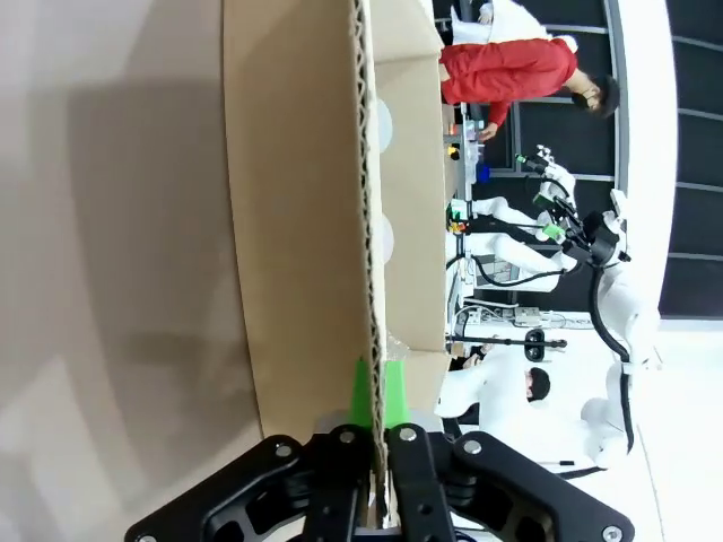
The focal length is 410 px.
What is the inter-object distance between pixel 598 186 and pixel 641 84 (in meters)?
1.330

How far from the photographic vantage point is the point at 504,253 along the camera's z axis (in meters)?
1.950

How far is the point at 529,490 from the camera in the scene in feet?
0.269

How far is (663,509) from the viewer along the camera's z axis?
229.0 cm

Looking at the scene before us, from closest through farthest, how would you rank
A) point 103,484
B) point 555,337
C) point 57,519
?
point 57,519 → point 103,484 → point 555,337

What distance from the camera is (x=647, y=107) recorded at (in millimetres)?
3421

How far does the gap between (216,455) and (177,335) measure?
0.295ft

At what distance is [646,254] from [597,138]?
4.948 ft

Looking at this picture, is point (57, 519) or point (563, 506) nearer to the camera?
point (563, 506)

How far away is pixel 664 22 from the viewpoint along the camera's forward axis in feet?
9.617

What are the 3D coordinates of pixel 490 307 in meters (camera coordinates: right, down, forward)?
(1.599, 0.374, 4.907)

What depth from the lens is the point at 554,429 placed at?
87.0 centimetres

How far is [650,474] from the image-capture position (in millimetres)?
2663

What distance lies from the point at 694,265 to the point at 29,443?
228.70 inches

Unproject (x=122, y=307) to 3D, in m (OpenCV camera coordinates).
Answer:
(-0.114, 0.014, 0.173)

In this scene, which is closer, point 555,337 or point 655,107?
point 655,107

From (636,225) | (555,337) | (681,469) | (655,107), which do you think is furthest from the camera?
(555,337)

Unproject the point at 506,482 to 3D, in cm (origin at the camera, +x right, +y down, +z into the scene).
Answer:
(3.5, 5.0, 8.6)

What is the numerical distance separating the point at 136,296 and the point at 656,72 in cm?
503.3

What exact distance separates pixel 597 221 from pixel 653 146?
13.854 ft

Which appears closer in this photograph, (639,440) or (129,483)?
(129,483)

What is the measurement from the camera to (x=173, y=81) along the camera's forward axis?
18.9cm

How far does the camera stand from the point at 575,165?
4097 millimetres
